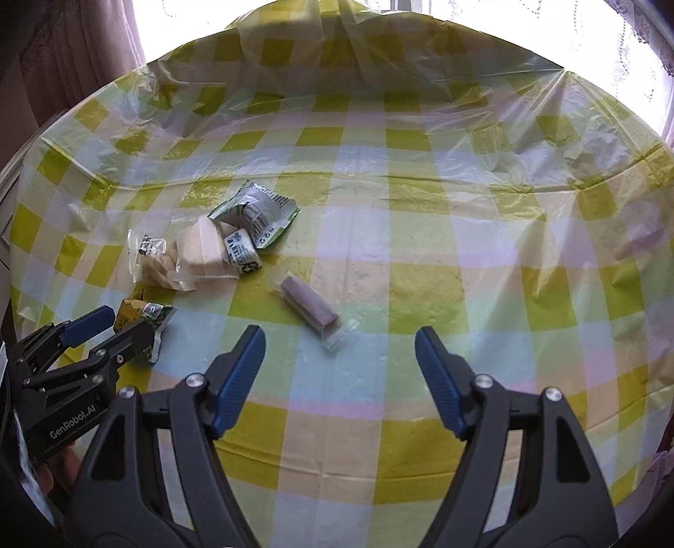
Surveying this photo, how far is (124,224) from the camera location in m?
0.239

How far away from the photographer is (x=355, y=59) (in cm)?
32.3

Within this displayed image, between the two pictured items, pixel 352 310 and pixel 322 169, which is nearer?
pixel 352 310

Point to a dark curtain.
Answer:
(76, 55)

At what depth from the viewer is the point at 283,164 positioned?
0.272 metres

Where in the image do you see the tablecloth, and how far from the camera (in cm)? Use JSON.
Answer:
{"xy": [421, 274], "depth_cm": 18.2}

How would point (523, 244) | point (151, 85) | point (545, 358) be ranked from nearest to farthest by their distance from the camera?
point (545, 358) → point (523, 244) → point (151, 85)

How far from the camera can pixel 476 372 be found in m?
0.139

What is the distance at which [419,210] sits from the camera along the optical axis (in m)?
0.219

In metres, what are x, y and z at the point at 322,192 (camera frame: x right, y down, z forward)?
(-0.018, -0.066, 0.238)

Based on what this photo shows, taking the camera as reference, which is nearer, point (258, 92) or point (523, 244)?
point (523, 244)

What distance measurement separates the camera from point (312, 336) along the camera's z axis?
16.1 centimetres

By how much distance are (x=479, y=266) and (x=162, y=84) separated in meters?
0.583

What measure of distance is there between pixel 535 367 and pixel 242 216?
0.818 feet

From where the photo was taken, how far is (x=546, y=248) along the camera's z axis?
18.3 cm

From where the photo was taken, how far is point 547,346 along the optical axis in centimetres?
14.0

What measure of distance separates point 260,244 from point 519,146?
321 millimetres

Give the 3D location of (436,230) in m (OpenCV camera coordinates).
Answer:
(0.080, -0.027, 0.205)

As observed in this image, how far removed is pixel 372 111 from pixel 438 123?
10.2 cm
